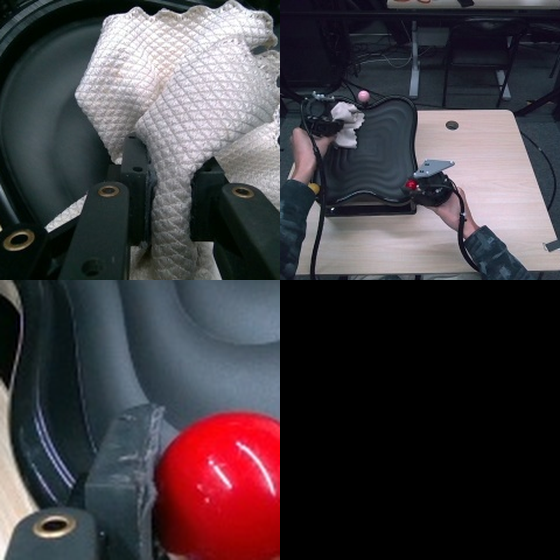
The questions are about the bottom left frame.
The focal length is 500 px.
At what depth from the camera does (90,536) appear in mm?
68

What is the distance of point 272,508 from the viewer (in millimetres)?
81

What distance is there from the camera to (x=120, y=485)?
7.5 cm

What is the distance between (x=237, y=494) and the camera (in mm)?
82

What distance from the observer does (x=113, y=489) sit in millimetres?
75

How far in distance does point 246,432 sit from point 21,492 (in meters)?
0.183

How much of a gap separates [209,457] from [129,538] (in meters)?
0.020

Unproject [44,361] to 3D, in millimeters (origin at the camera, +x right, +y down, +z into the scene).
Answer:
(-26, -16, 142)

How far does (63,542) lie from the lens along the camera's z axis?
66 millimetres

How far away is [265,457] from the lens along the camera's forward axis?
0.278 feet

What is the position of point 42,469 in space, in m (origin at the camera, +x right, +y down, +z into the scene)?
(-0.022, 0.012, 0.119)

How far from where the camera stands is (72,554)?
6.4cm

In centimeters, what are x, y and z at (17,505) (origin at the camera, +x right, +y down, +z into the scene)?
(-5.8, 4.1, 24.7)

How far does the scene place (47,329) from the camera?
0.153 metres
